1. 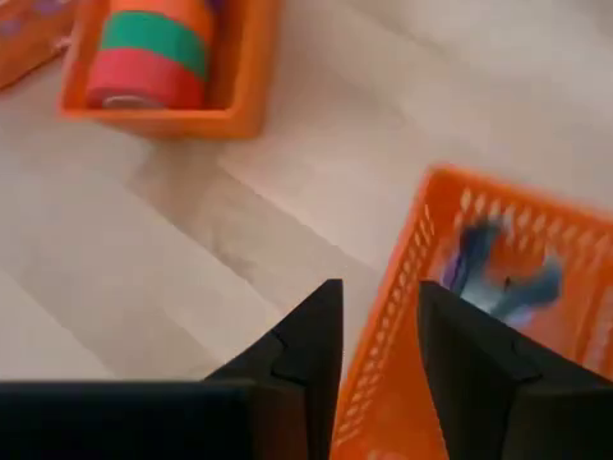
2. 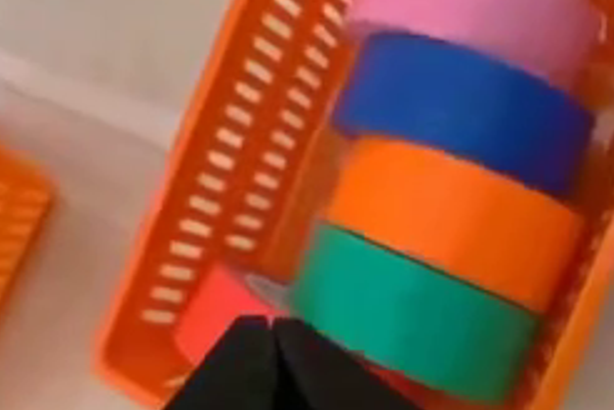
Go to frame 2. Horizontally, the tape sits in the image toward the right.
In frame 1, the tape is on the left.
